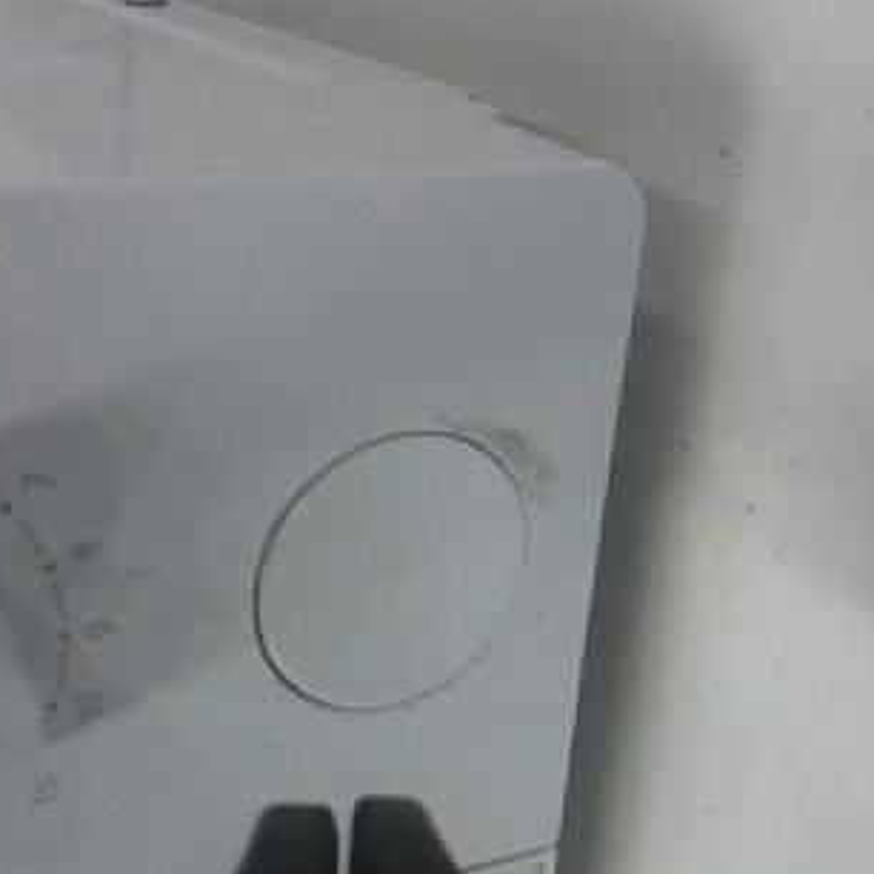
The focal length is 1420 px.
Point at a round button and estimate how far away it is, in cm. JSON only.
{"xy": [389, 569], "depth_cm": 16.4}
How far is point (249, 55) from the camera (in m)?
0.23
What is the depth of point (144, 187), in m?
0.14
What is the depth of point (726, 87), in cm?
17.3
